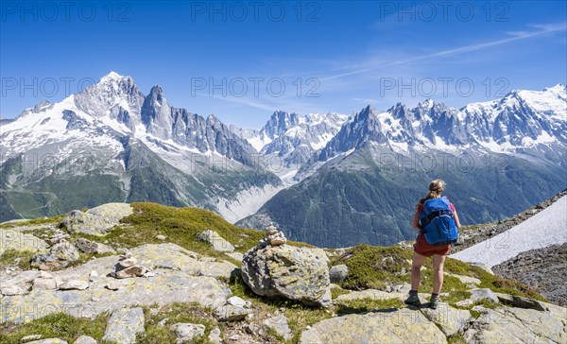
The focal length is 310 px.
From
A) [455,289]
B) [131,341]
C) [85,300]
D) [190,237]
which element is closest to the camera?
[131,341]

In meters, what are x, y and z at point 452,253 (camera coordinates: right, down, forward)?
(29.43, 14.26, 54.47)

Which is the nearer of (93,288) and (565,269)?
(93,288)

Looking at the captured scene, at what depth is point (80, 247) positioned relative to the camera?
58.4 ft

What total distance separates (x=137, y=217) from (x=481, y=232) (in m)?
64.2

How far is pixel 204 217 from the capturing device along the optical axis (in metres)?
33.4

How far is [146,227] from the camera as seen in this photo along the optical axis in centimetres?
2528

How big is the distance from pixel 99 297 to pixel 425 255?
41.8 ft

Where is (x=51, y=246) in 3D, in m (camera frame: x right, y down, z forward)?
(-13.55, 4.33, 18.23)

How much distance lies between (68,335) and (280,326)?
662 cm

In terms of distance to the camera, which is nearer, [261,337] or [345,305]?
[261,337]

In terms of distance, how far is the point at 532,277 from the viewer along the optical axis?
32.1 metres

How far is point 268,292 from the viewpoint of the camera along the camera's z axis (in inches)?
522

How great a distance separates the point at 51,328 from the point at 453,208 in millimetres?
14206

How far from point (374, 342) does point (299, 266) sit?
13.8 feet

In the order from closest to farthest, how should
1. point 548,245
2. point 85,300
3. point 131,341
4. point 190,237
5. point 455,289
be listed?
1. point 131,341
2. point 85,300
3. point 455,289
4. point 190,237
5. point 548,245

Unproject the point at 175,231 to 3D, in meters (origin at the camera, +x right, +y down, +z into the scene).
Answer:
(-8.91, 4.86, 25.72)

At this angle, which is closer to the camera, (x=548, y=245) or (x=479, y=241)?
(x=548, y=245)

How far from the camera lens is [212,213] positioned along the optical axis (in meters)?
35.4

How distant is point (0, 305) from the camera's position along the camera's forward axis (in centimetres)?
1003

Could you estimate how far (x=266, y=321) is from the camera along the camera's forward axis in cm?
1149

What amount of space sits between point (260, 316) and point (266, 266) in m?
2.14

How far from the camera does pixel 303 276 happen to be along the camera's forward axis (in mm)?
13406
